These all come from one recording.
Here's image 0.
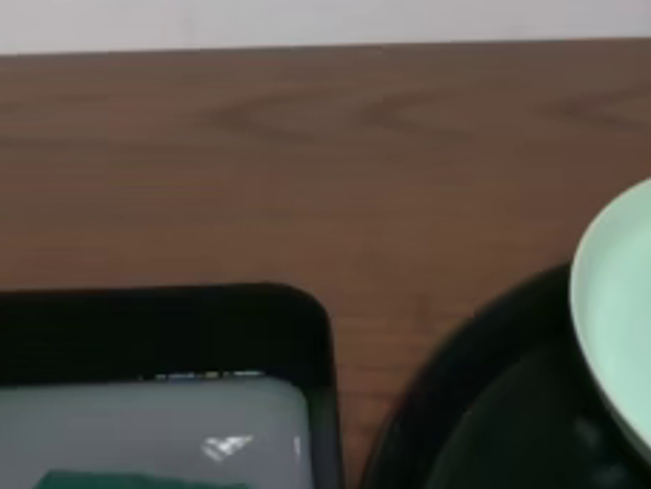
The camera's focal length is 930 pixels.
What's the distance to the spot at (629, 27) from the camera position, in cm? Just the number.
59.4
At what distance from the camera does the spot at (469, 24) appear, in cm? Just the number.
58.7
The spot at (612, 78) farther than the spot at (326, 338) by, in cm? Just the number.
23.9
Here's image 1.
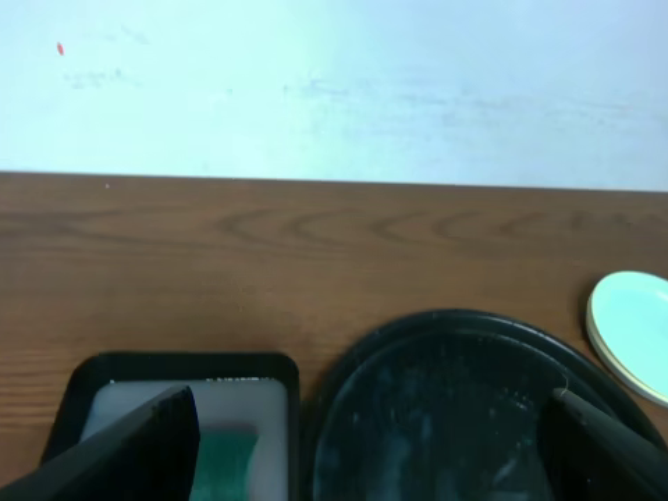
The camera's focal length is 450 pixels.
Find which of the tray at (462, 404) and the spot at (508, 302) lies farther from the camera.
spot at (508, 302)
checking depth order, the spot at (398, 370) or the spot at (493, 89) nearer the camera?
spot at (398, 370)
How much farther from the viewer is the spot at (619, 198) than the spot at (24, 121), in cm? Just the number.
19.0
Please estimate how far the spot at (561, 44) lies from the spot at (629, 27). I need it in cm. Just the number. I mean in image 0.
4.7
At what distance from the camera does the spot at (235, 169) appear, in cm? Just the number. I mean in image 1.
63.4
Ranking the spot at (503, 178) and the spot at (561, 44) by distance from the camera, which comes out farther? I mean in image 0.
spot at (561, 44)
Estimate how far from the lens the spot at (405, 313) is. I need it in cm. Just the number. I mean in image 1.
51.7
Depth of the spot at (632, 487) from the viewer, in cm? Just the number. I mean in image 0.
30.1
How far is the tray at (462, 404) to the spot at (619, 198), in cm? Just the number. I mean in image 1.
53.3
